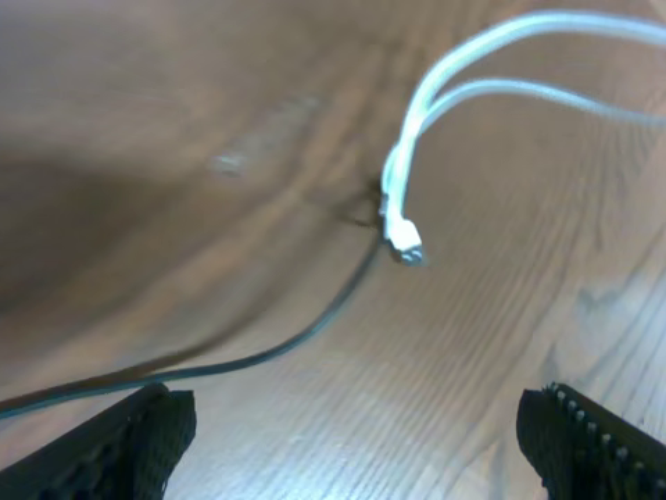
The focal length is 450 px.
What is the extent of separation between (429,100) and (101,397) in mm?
267

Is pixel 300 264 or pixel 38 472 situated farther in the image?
pixel 300 264

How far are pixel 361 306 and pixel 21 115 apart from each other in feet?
0.62

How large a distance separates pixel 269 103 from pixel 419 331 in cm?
16.0

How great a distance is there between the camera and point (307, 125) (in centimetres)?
27.3

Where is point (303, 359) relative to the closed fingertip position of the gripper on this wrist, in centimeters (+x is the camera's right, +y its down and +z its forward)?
(-1.9, 2.2, 13.7)

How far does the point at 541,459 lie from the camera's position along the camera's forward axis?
9.5cm

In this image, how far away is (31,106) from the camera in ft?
0.71

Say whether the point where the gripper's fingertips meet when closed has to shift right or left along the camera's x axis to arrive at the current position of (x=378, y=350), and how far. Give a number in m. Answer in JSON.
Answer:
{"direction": "right", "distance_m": 0.021}

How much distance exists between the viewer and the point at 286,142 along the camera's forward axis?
0.867ft

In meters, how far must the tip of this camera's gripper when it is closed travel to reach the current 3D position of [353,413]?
0.15

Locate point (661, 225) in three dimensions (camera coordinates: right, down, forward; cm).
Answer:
(29.6, -2.2, 38.7)

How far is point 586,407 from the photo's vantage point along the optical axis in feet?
0.26

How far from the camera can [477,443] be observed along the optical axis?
0.26 m

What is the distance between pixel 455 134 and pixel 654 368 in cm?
23.7

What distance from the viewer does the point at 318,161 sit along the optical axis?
269 mm

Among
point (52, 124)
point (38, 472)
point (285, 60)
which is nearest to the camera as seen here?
point (38, 472)

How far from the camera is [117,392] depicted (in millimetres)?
197

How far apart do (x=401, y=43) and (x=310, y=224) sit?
0.537 feet

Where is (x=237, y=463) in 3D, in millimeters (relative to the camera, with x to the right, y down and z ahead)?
(-43, 97, 207)

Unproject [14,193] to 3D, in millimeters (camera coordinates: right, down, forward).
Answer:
(-140, -25, 204)

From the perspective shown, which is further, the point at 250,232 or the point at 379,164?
the point at 379,164

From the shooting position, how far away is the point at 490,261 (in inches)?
11.72

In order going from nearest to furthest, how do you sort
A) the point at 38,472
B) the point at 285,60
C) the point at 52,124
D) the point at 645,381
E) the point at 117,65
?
the point at 38,472 < the point at 52,124 < the point at 117,65 < the point at 285,60 < the point at 645,381

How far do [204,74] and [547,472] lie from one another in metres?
0.25

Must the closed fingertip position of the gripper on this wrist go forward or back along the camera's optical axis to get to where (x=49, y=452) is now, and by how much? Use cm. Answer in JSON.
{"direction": "back", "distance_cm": 2.7}

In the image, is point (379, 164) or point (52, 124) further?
point (379, 164)
